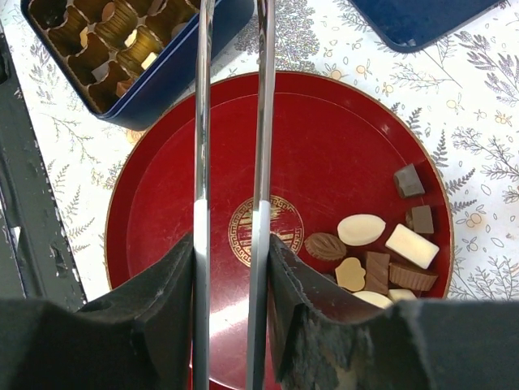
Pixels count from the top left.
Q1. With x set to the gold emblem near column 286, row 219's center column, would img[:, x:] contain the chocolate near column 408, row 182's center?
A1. Yes.

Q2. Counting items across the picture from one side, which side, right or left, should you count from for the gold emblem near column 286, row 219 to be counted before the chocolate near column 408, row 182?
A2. Left.

